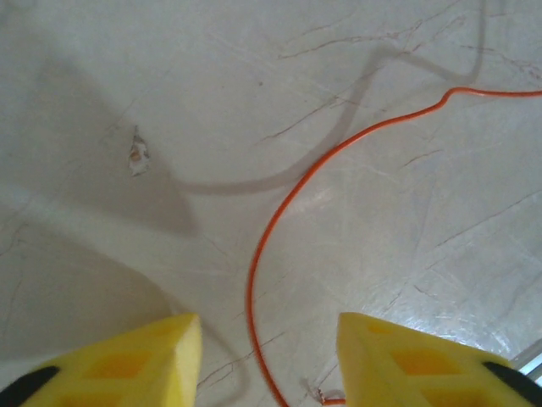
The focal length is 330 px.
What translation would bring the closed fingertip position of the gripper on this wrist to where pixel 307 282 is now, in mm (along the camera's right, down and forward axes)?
(13, -10, 15)

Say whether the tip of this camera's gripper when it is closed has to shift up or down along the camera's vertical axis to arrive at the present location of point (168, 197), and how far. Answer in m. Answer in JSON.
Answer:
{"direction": "up", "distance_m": 0.037}

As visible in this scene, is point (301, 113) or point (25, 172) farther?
point (301, 113)

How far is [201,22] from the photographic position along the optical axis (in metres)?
0.077

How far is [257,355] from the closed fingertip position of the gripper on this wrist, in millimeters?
20

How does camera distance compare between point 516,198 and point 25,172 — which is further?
point 516,198

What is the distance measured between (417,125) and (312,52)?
45 mm

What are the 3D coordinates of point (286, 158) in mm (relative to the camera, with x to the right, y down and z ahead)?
(6, -13, 94)

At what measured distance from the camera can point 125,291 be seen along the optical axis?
0.086 meters

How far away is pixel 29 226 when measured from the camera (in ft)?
0.242

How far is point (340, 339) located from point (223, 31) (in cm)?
8.8

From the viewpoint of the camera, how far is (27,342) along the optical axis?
0.261 feet

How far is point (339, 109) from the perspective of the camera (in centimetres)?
9.7

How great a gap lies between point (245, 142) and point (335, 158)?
29mm

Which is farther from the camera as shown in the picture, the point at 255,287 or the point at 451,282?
the point at 451,282

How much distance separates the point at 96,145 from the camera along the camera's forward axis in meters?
0.075

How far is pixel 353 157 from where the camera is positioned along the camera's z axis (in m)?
0.103

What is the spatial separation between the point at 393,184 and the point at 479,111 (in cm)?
4.4

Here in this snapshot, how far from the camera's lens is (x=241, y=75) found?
84 millimetres

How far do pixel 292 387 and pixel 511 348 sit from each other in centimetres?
12.8

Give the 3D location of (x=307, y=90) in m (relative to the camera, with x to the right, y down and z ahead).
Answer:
(0.011, -0.031, 0.091)

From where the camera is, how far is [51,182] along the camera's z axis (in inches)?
2.89

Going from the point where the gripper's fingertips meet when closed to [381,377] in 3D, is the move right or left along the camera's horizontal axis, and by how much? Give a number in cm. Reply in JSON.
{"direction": "right", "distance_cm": 2.1}

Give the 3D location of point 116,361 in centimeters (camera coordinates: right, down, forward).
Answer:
(-3.3, 3.4, 7.2)

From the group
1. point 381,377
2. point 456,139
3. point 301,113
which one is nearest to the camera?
point 381,377

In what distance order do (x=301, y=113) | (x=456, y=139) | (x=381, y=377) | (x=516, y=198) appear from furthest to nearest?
(x=516, y=198) → (x=456, y=139) → (x=301, y=113) → (x=381, y=377)
